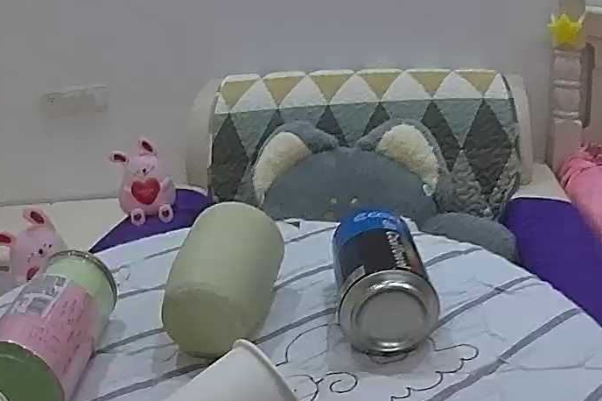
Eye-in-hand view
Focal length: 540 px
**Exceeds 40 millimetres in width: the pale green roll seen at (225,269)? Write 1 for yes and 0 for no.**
1

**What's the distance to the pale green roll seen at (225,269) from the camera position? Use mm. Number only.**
347

